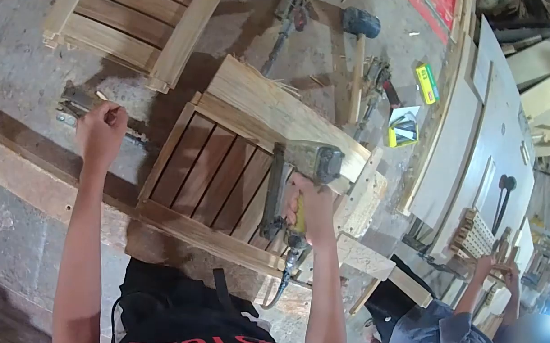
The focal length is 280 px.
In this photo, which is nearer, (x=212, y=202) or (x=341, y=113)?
(x=212, y=202)

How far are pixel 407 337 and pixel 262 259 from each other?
697 millimetres

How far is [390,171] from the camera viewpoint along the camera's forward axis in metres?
0.81

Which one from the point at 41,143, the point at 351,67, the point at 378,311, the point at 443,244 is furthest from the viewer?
the point at 378,311

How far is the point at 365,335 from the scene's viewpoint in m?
2.10

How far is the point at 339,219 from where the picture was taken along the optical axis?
0.72 metres

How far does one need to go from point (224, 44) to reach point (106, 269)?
1320 millimetres

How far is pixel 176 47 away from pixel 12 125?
431 millimetres

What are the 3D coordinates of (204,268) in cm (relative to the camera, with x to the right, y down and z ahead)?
(-15.5, 22.4, 59.4)

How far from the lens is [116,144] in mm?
382

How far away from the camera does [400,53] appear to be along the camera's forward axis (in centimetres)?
73.4

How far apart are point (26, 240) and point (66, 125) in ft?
3.97

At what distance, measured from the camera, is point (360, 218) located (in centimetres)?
75.1

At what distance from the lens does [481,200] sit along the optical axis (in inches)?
37.75

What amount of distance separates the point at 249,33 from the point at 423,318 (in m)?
1.12

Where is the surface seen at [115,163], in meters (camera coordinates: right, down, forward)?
(-0.340, -0.017, 0.526)

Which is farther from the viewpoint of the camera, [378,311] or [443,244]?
[378,311]

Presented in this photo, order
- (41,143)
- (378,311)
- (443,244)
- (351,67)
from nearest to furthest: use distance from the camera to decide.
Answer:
(41,143), (351,67), (443,244), (378,311)

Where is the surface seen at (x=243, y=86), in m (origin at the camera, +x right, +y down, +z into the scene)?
(-0.061, -0.173, 0.547)

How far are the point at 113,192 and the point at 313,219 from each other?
17.28 inches

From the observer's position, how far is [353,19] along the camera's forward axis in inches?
23.37

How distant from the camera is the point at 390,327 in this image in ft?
3.08

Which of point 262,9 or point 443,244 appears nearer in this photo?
point 262,9
